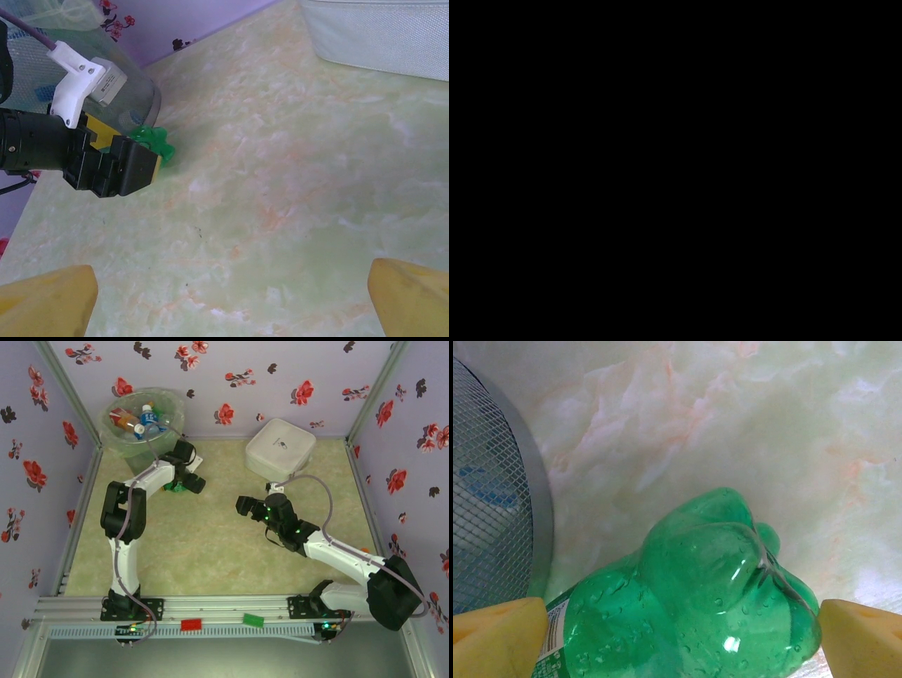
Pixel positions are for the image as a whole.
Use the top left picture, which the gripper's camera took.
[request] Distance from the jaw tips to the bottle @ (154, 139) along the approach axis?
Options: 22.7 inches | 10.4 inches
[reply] 10.4 inches
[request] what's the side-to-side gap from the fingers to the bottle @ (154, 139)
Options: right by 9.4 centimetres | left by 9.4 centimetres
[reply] left by 9.4 centimetres
